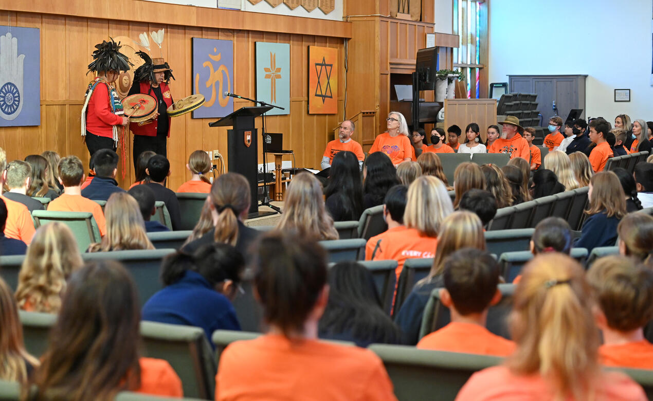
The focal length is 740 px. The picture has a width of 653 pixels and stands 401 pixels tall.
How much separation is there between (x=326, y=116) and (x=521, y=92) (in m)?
8.74

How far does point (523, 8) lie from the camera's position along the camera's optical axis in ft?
66.3

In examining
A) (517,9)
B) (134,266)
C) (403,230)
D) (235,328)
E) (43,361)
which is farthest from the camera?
(517,9)

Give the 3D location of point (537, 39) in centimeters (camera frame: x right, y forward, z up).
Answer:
(578, 2020, 440)

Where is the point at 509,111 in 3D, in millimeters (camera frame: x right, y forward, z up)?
(4404, 17781, 2137)

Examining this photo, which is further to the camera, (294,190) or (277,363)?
(294,190)

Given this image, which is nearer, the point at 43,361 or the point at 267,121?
the point at 43,361

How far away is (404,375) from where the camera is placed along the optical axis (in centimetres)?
192

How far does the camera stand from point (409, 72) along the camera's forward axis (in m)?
13.6

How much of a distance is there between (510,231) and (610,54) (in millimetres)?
17294

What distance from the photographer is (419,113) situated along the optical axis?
12.6 meters

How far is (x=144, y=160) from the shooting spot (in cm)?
591

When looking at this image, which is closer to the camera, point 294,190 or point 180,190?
point 294,190

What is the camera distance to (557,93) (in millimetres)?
19953

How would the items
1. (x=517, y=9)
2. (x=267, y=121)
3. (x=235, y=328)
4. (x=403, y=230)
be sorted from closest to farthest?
(x=235, y=328), (x=403, y=230), (x=267, y=121), (x=517, y=9)

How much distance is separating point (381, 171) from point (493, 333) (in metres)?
3.09

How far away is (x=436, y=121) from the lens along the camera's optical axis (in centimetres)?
1347

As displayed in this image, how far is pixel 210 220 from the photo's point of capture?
3791mm

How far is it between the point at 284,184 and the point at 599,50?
1205 cm

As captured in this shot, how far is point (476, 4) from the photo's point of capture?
19.6 meters

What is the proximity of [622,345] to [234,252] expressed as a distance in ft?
4.22

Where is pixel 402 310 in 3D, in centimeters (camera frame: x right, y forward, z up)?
(28, 272, -41)

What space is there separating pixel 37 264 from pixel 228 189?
1353mm
